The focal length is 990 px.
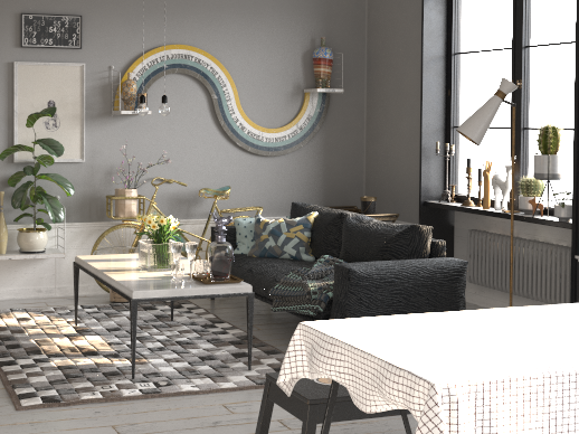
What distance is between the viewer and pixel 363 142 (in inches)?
355

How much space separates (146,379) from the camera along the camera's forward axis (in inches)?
214

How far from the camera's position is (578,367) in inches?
113

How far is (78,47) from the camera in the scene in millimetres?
7804

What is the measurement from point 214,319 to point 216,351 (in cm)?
97

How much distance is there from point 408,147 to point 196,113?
1795 millimetres

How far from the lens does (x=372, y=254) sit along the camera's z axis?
663cm

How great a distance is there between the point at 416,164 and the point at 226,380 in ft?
11.0

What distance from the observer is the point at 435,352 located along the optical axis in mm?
2992

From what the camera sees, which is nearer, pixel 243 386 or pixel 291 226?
pixel 243 386

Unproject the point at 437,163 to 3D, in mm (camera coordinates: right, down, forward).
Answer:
(1193, -438, 8199)

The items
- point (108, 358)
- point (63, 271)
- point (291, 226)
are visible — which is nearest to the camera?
point (108, 358)

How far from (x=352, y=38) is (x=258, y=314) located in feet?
9.34

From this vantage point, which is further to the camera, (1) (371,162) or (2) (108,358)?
(1) (371,162)

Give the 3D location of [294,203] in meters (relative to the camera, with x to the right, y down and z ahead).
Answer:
(0.04, -0.11, 8.00)

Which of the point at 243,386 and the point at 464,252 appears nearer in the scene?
the point at 243,386

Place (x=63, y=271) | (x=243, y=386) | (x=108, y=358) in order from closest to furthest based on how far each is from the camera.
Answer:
1. (x=243, y=386)
2. (x=108, y=358)
3. (x=63, y=271)

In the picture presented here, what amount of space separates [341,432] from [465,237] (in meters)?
3.72

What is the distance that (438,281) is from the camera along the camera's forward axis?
6204 mm

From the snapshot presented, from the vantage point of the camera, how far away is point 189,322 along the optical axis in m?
6.97

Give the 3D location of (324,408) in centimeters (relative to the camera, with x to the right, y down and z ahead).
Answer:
(12, 69, 367)

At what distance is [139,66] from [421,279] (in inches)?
126

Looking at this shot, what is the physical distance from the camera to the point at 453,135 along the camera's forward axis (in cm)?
816
